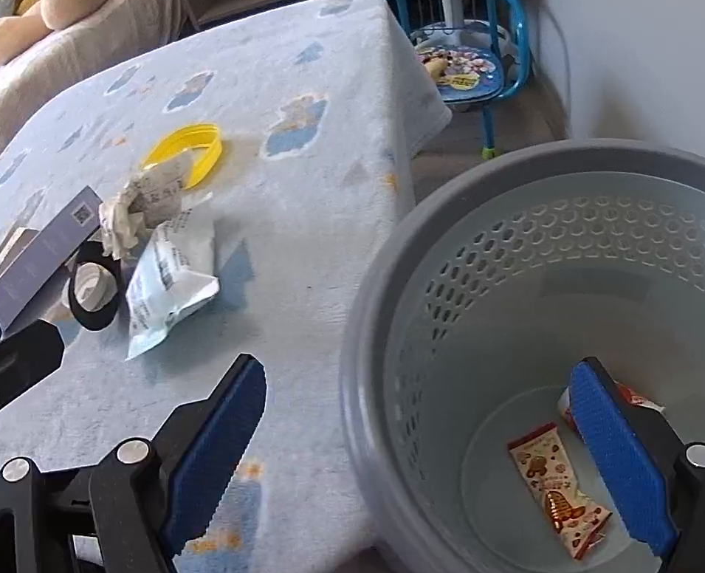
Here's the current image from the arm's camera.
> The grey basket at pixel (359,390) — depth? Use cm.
~16.8 cm
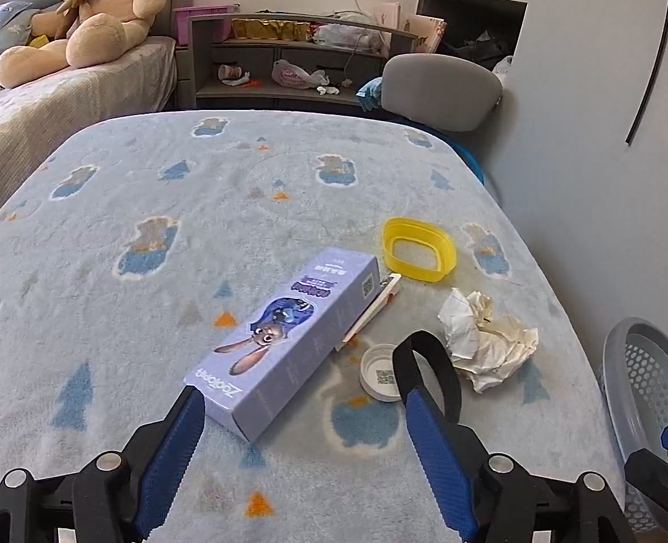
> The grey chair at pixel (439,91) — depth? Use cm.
~82.3 cm
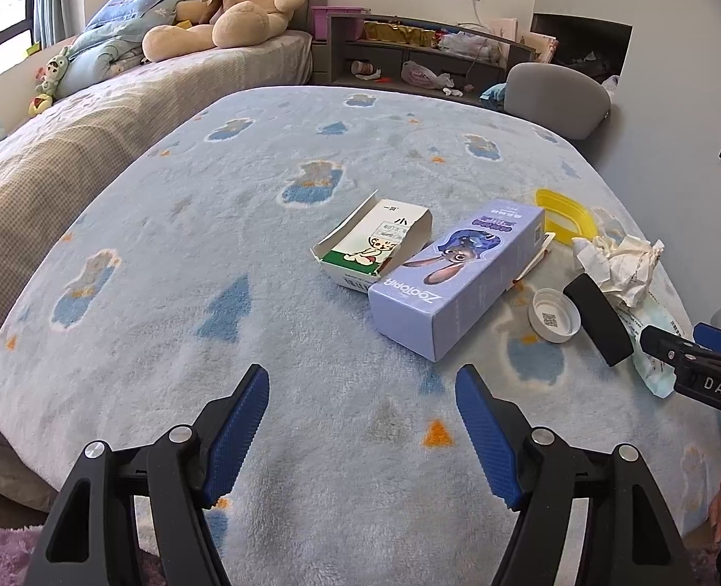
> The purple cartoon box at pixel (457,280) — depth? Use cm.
~15.5 cm
